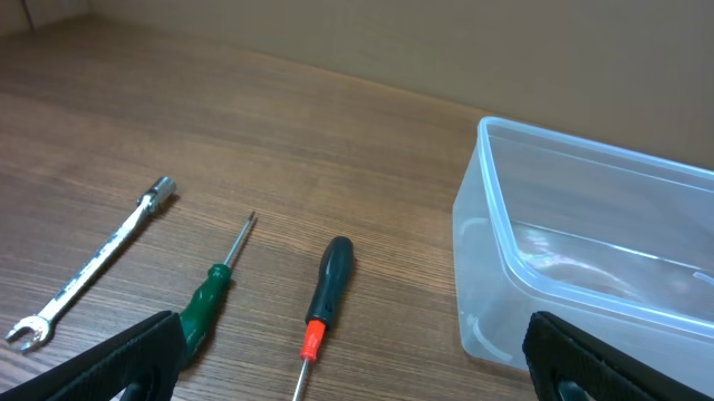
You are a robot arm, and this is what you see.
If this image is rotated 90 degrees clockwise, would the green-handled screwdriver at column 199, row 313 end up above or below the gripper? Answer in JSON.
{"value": "above"}

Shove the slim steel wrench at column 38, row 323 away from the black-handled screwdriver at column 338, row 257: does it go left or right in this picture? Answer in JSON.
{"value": "left"}

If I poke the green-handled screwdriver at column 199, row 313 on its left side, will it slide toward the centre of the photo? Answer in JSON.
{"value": "yes"}

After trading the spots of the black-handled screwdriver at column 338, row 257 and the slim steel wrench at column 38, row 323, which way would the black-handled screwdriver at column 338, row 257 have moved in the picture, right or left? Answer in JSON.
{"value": "left"}

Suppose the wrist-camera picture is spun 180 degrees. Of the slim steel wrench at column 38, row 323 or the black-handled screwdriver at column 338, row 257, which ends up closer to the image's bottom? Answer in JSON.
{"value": "the black-handled screwdriver"}

